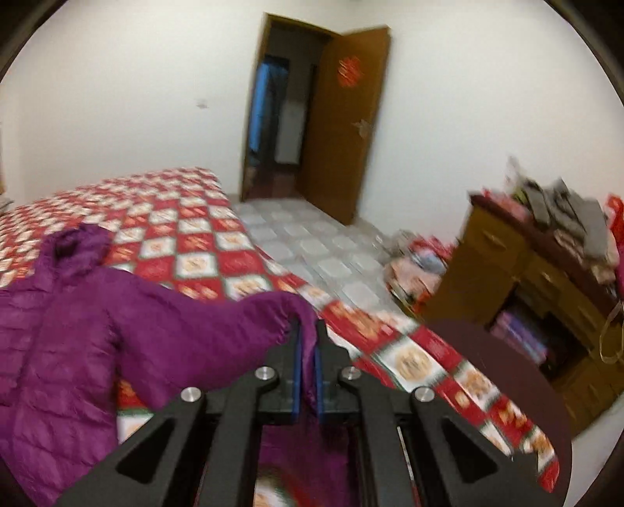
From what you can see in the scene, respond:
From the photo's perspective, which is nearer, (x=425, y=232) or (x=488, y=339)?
(x=488, y=339)

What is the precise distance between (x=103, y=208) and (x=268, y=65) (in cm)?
370.0

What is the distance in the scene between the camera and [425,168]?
148.8cm

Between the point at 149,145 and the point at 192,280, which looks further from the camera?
the point at 149,145

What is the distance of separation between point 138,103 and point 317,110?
1.846m

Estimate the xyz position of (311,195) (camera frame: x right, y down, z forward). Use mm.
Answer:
(75, -838, 2725)

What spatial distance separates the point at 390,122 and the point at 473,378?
1.981 metres

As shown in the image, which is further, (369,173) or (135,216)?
(369,173)

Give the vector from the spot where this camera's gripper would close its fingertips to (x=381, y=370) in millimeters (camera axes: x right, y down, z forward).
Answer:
(105, 107, 168)

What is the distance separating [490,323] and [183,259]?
45.38 inches

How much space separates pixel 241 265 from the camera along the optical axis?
19.46 inches

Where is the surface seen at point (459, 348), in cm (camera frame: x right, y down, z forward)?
(27.8, 14.7, 34.6)

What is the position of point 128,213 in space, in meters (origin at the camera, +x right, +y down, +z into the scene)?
(-0.593, -0.179, 0.633)

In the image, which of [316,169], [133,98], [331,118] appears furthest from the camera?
[316,169]

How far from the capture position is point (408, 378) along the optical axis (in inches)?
11.26

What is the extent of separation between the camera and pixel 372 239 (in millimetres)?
2085

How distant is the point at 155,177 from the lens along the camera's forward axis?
3.234ft

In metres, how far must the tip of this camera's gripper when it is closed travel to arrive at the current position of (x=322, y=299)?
0.334

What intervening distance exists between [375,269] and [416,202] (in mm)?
611

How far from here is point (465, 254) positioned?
2.798ft

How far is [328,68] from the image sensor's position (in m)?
1.885

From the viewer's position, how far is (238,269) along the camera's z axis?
48.1 centimetres

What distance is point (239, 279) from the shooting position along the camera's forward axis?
0.455 m

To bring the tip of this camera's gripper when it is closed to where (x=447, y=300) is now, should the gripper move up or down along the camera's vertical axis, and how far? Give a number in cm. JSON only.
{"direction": "down", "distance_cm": 11.9}

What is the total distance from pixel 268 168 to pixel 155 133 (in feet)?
8.111

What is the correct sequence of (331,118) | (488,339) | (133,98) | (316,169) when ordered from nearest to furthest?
(488,339) → (133,98) → (331,118) → (316,169)

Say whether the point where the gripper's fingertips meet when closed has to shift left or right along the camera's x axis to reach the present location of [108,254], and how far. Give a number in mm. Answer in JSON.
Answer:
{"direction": "left", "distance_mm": 488}
